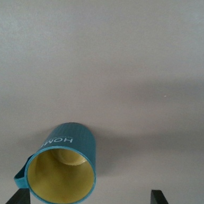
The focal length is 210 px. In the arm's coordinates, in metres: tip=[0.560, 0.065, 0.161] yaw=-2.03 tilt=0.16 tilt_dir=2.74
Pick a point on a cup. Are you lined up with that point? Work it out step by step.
Cup: at (62, 163)
Spot straight below the gripper: (96, 129)
Offset right in the picture ≈ -0.057 m
Offset up in the picture ≈ -0.058 m
Picture right, in the arm's axes = (cos(yaw), sin(yaw)) = (cos(-2.03), sin(-2.03)) = (-0.443, -0.896)
Picture up, in the arm's axes = (-sin(yaw), cos(yaw)) = (0.896, -0.443)
Move = offset right · picture right + offset up · picture up = -0.057 · (-0.443, -0.896) + (-0.058) · (0.896, -0.443) = (-0.027, 0.077) m
New position = tip + move = (0.560, 0.065) + (-0.027, 0.077) = (0.533, 0.142) m
Distance to move = √((-0.027)² + 0.077²) = 0.082 m
Lined up (within 0.02 m)? 0.082 ≥ 0.02, so no
